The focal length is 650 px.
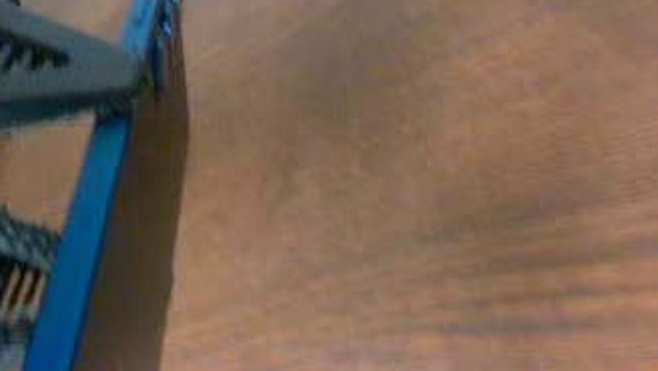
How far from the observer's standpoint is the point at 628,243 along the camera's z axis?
218 mm

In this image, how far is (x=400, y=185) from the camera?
0.286 meters

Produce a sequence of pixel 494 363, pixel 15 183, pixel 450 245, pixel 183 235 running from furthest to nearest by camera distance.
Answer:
pixel 15 183 → pixel 183 235 → pixel 450 245 → pixel 494 363

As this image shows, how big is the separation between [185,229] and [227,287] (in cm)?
5.6

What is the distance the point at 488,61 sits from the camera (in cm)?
26.6

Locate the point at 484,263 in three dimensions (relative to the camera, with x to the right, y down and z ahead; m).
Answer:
(0.059, 0.030, 0.252)

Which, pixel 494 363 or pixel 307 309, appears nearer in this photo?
pixel 494 363

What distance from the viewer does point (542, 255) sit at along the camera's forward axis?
0.777 ft

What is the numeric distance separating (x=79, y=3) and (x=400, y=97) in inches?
14.39

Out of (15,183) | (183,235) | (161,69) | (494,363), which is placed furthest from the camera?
(15,183)

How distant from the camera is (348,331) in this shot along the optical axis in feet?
0.956

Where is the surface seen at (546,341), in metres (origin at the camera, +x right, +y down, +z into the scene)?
(0.076, 0.055, 0.231)

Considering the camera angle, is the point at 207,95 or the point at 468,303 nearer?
the point at 468,303

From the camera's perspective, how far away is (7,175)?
596mm

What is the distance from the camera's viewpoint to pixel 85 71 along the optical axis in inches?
5.38

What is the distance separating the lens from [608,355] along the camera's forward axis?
21.6cm

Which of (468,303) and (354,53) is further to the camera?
(354,53)

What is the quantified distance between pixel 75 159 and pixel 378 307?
32.1cm

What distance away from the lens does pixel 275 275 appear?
32.9cm

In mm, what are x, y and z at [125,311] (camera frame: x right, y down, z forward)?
(-41, 26, 129)

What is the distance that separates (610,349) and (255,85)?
0.744 ft

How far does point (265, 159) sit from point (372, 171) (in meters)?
0.074

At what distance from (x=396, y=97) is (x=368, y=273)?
80 millimetres
